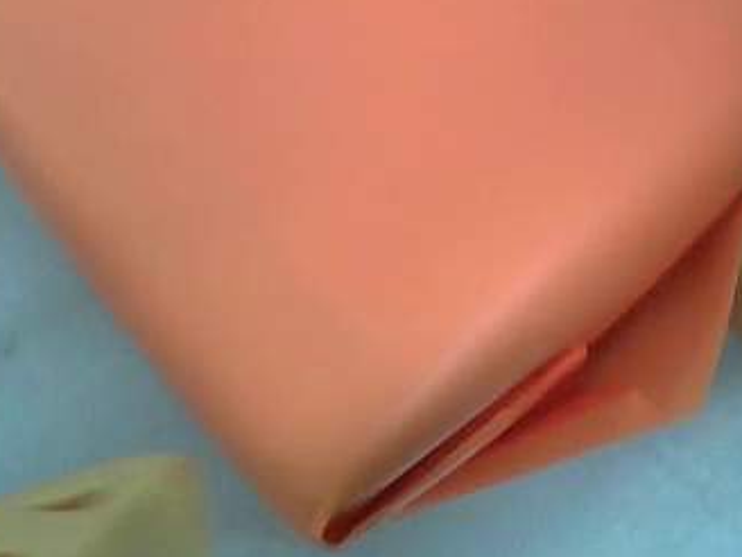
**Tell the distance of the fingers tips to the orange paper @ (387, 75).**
8.2 cm

